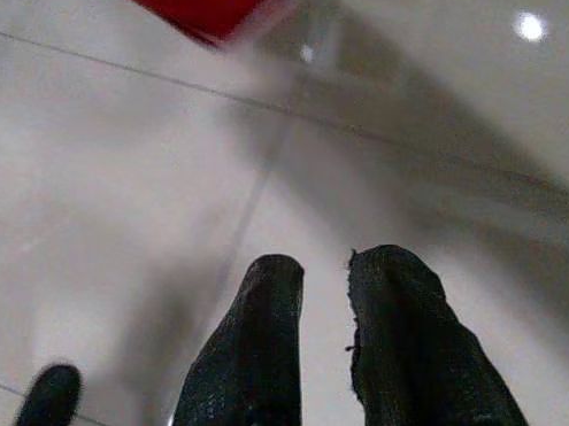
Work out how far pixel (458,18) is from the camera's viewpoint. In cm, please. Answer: 91.0 centimetres
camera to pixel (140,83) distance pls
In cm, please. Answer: 84.7 centimetres
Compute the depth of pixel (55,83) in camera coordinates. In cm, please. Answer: 84.8 centimetres
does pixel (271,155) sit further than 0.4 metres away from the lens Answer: yep
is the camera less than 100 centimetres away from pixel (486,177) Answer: yep
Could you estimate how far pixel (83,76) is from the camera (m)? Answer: 0.854 metres
